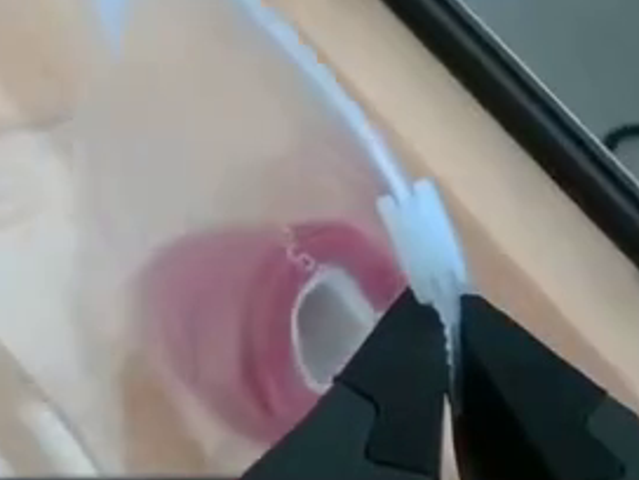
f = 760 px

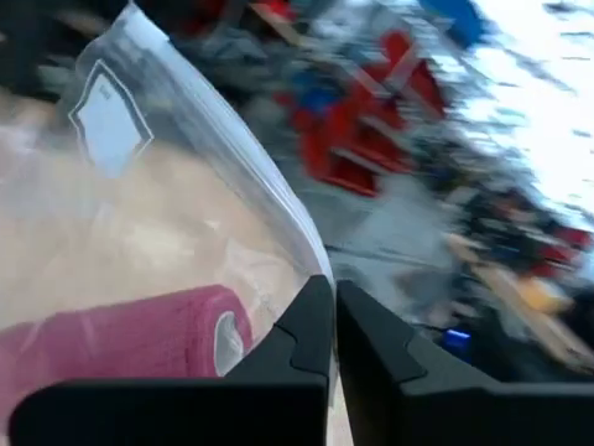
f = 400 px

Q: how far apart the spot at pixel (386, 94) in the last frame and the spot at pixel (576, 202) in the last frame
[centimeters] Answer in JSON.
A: {"estimate_cm": 203.8}
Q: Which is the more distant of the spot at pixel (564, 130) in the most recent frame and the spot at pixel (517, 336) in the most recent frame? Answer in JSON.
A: {"estimate": "spot at pixel (564, 130) in the most recent frame"}
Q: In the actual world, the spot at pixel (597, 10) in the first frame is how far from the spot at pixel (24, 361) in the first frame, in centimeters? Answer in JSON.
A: {"estimate_cm": 189.8}
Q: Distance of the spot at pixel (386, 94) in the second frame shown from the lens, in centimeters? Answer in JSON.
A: {"estimate_cm": 301.2}
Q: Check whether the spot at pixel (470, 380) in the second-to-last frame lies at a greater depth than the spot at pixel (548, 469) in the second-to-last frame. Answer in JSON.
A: {"estimate": true}
